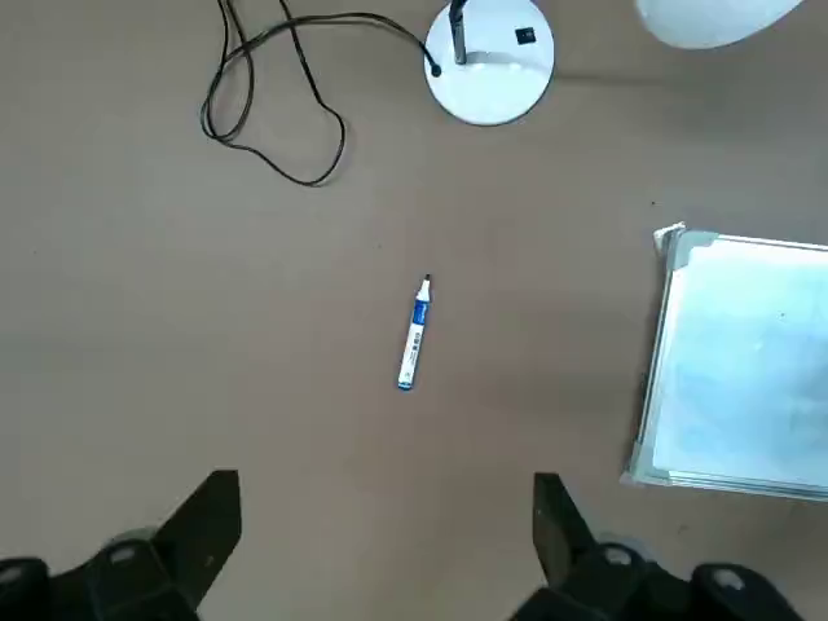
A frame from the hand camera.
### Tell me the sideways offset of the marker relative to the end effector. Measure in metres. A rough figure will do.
Approximately 0.01 meters to the right.

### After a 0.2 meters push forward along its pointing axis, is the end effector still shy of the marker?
Yep

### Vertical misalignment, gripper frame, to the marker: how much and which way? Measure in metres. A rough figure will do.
Moving 0.02 meters up aligns it.

